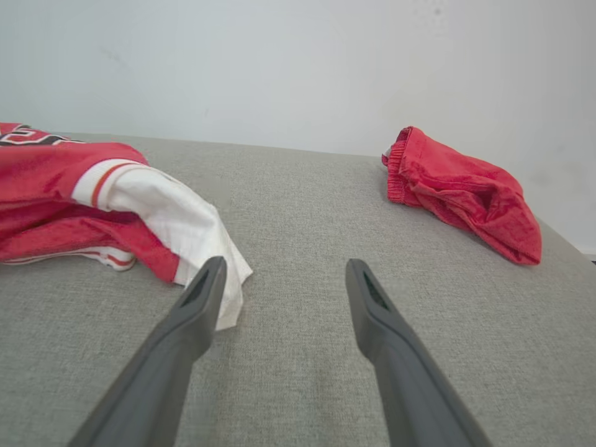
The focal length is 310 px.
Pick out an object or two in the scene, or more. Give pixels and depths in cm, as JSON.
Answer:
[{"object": "white sleeve", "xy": [171, 217], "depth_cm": 16.7}]

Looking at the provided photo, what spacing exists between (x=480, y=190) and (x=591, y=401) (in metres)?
0.171

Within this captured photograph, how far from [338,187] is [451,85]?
419 mm

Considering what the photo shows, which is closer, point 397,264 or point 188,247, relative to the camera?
point 188,247

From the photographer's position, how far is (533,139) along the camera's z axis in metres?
0.650

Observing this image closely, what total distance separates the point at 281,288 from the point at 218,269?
0.358 feet

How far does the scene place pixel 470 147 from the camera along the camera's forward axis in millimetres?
653

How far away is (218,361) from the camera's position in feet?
0.510

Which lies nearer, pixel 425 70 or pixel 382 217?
pixel 382 217

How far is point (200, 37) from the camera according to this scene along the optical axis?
0.530m

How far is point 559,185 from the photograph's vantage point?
0.710m

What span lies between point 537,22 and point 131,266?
0.738 meters

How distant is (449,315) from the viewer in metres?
0.203

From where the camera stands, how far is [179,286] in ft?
0.617

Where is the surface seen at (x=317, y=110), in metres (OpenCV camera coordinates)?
(0.036, -0.216, 0.600)

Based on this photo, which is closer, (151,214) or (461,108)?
(151,214)

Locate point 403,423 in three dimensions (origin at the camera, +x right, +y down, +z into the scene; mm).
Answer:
(23, 44, 63)

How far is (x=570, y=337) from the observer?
0.669ft
